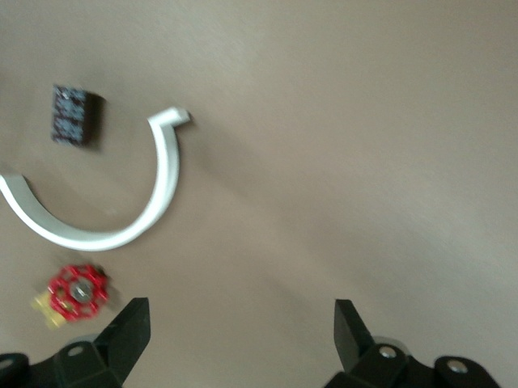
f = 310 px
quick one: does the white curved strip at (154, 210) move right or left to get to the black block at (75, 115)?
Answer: left
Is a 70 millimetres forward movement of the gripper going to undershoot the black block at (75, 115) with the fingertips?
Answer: yes
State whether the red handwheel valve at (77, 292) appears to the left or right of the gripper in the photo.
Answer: left
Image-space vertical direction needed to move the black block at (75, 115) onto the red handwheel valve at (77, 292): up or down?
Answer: down
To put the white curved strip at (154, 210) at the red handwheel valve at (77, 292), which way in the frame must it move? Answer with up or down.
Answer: down
